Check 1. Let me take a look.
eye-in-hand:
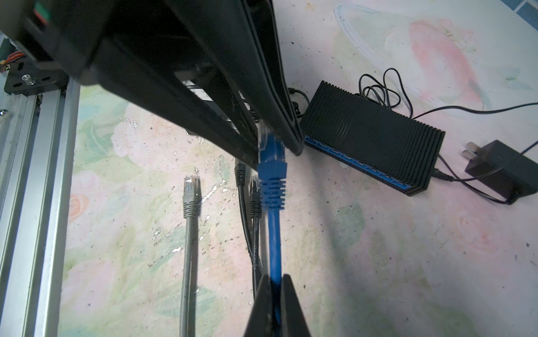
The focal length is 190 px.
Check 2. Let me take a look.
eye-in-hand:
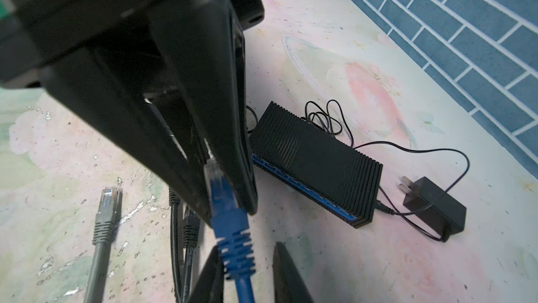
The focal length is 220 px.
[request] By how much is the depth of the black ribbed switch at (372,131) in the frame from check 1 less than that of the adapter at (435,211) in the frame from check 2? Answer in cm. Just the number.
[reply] 3.7
